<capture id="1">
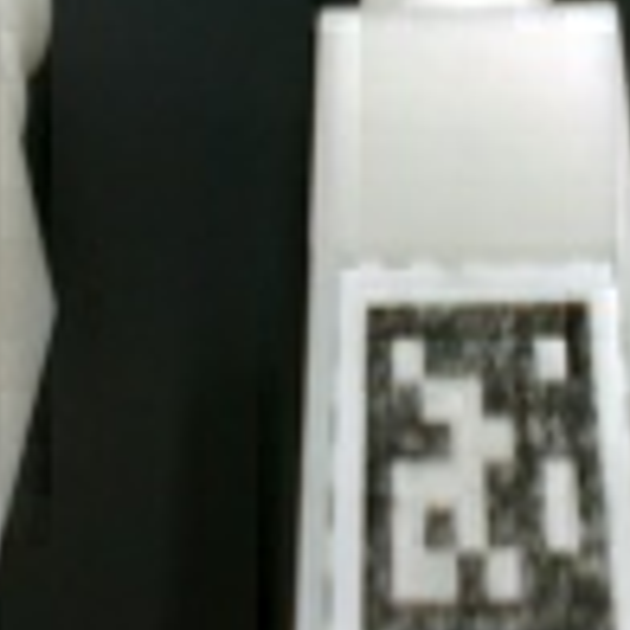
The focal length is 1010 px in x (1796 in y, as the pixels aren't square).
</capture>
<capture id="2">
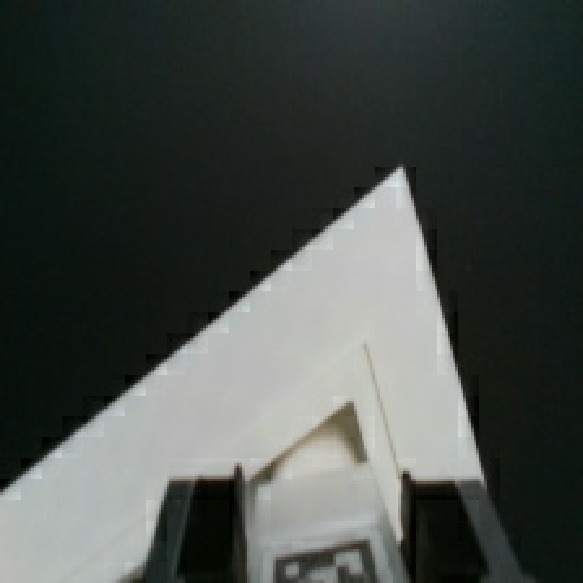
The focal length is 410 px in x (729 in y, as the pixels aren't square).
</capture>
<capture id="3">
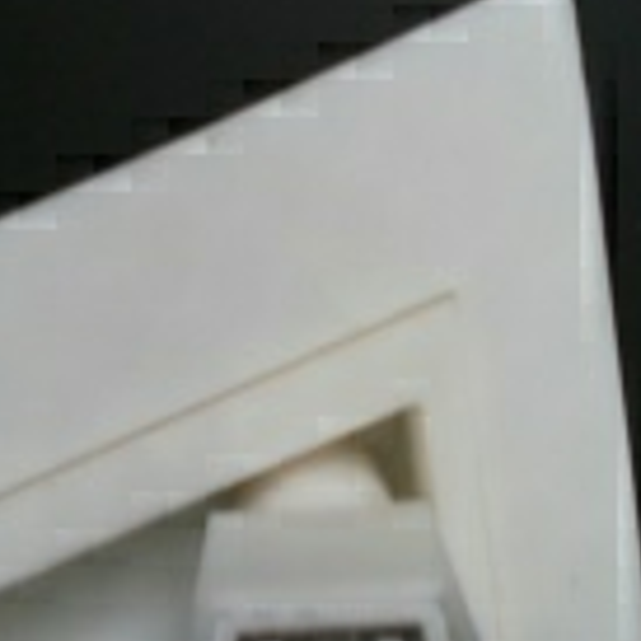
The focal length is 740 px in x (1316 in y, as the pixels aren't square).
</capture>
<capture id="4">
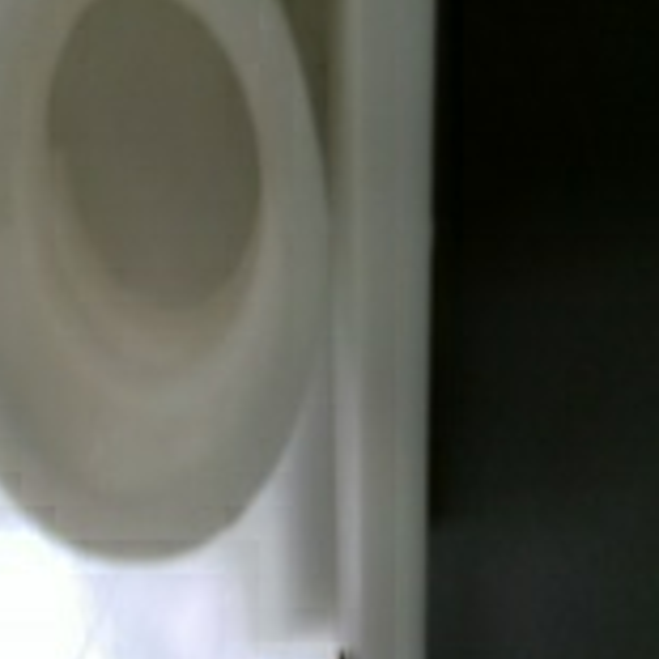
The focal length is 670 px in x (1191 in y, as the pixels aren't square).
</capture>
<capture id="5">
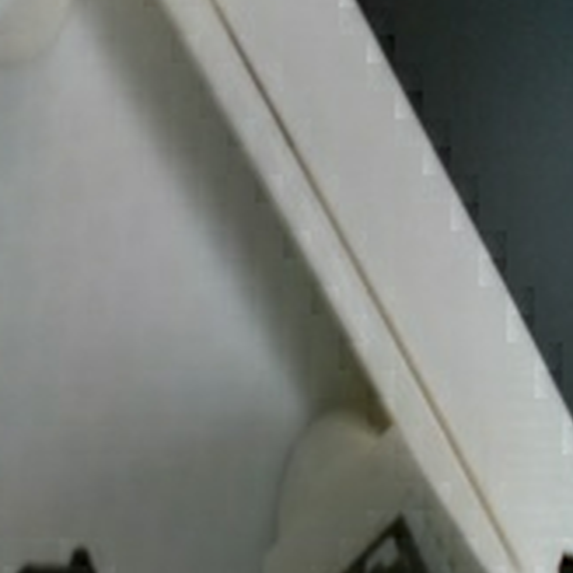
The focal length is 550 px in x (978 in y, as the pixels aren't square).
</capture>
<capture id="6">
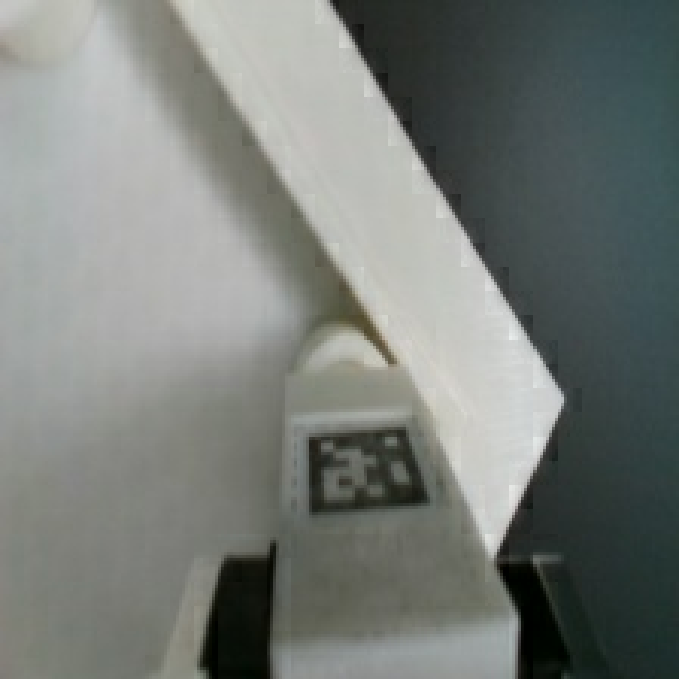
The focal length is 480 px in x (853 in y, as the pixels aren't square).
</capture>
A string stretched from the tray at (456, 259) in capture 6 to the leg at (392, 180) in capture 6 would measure 2.1cm.
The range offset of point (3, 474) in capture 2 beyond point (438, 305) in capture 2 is 3.8cm.
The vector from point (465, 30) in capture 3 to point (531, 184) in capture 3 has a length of 1.4cm.
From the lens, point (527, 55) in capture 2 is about 13.3cm away.
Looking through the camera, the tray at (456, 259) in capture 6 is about 12.8cm away.
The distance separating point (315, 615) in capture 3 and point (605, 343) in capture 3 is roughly 5.1cm.
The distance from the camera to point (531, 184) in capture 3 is 9.8cm.
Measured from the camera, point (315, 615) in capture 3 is 6.8cm away.
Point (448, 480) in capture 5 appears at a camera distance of 11.6cm.
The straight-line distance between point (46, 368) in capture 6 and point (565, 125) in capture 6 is 16.8cm.
